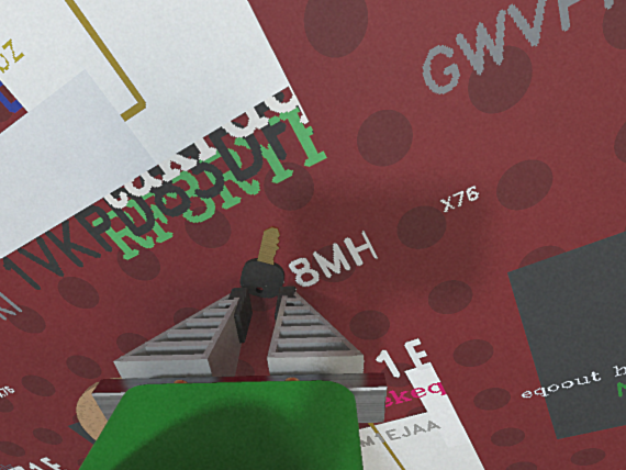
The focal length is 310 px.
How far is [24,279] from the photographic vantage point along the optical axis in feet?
0.54

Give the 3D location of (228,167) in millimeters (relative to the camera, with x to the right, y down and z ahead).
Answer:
(-35, -28, 132)

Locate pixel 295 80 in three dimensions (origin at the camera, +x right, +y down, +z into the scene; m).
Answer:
(-0.006, -0.056, 0.115)

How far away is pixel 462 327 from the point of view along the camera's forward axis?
0.17 metres

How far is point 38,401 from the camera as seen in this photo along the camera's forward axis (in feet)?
0.70

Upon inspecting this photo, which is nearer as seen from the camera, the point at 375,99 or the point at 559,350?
the point at 375,99

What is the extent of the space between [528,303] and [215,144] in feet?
0.54

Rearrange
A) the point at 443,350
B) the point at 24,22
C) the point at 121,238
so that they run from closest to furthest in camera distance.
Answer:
the point at 24,22
the point at 121,238
the point at 443,350

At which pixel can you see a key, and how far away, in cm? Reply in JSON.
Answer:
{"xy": [264, 268], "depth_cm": 15.1}

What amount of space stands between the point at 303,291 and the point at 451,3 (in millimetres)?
128

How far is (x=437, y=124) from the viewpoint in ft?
0.39

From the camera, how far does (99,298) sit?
16.9 centimetres

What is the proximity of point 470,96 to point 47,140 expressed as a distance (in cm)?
16.8

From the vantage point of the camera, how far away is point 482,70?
0.363 ft

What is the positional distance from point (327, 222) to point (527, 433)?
201mm

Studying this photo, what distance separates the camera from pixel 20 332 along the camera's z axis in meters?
0.18

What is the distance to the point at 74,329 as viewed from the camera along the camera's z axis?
181 mm

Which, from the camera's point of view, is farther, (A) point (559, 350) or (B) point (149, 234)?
(A) point (559, 350)
